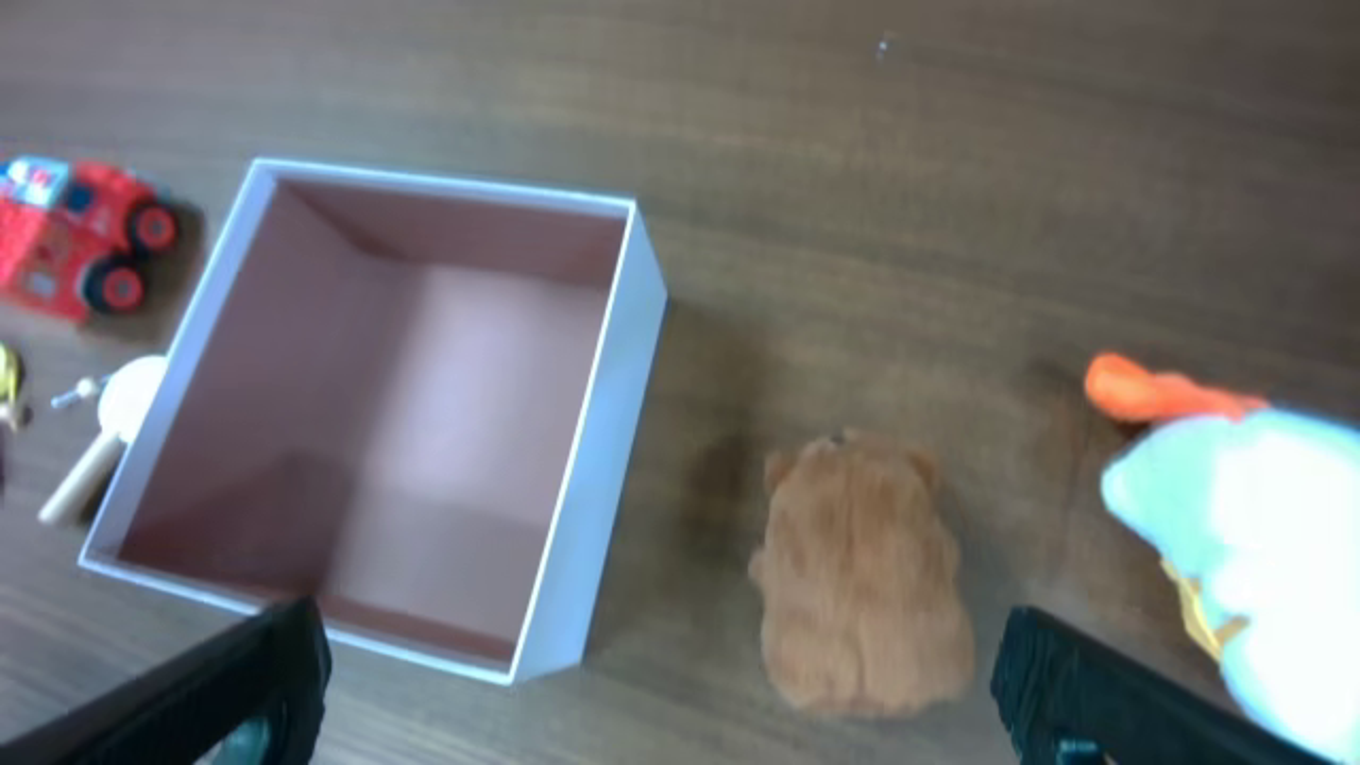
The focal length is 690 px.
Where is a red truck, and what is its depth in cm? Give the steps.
Location: (88, 222)
Opposite edges: (90, 162), (90, 311)
Span in the image = 311 − 162 = 149 px
Physical span ≈ 8.5 cm
Depth = focal length × physical span ÷ span in the image = 690 × 8.5 ÷ 149 = 39.4 cm
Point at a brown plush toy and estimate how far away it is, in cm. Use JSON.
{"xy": [865, 630], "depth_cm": 24.3}
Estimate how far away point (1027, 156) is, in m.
0.37
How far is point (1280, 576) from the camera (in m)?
0.23
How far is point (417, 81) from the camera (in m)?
0.45
